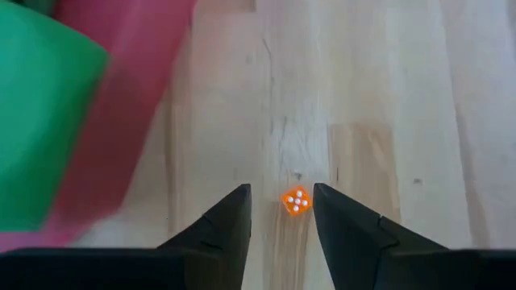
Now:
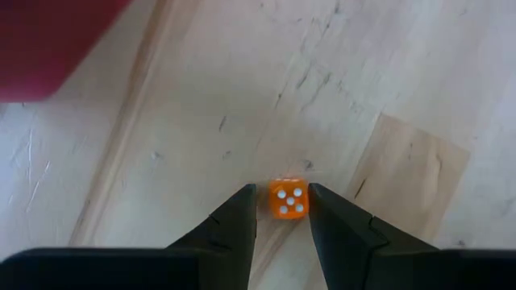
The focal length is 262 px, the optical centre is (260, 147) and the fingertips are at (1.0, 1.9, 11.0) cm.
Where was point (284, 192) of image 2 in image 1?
[291, 197]
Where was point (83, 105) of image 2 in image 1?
[144, 203]
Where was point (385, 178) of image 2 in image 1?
[349, 162]
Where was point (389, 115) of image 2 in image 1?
[332, 123]
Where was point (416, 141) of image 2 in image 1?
[356, 131]
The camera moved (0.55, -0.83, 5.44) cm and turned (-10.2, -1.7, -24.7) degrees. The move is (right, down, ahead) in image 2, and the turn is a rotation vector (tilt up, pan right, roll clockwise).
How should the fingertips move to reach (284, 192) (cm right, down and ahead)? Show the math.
Same point in image 1: (291, 197)
Lens distortion: small
With the camera's turn undone = (291, 197) rotated by (10.2, 1.7, 24.7) degrees = (284, 161)
Parallax in y = 161 - 192 = -31 px
Pixels from centre = 161 - 147 = 14 px
Depth = (focal length * move down - pixels from centre * move ahead) / parallax = (262 * (-0.83) - 14 * 5.44) / (-31) = (-217.46 - 76.16) / (-31) = -293.62 / (-31) = 9.5 cm
Right of the camera = (x - centre x) * depth / focal length = (284 - 260) * 9.5 / 262 = 0.9 cm
Down from the camera = (y - centre y) * depth / focal length = (192 - 147) * 9.5 / 262 = 1.6 cm
From the fingertips = (right, down, depth) - fingertips = (0.9, 1.6, 9.5) - (1.0, 1.9, 11.0) = (-0.1, -0.3, -1.5) cm
Between the fingers? yes
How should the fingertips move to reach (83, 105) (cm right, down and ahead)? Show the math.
Same point in image 1: (144, 203)
Lens distortion: small
With the camera's turn undone = (144, 203) rotated by (10.2, 1.7, 24.7) degrees = (151, 106)
Parallax in x = 151 - 83 = 68 px
Pixels from centre = 151 - 260 = -109 px
Depth = (focal length * move right - pixels from centre * move ahead) / parallax = (262 * 0.55 - (-109) * 5.44) / 68 = (144.1 - (-592.96)) / 68 = 737.06 / 68 = 10.8 cm
Right of the camera = (x - centre x) * depth / focal length = (83 - 260) * 10.8 / 262 = -7.3 cm
Down from the camera = (y - centre y) * depth / focal length = (105 - 147) * 10.8 / 262 = -1.7 cm
From the fingertips = (right, down, depth) - fingertips = (-7.3, -1.7, 10.8) - (1.0, 1.9, 11.0) = (-8.3, -3.6, -0.2) cm
Between the fingers? no
